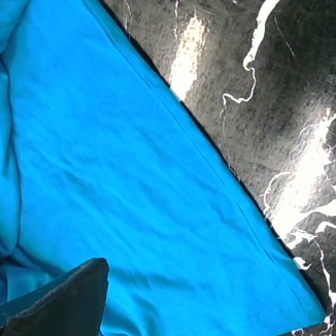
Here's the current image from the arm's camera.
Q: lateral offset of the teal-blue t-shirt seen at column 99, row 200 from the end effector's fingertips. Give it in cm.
I'd say 9.5 cm left.
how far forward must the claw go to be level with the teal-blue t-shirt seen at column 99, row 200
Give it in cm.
About 12.8 cm, forward only.
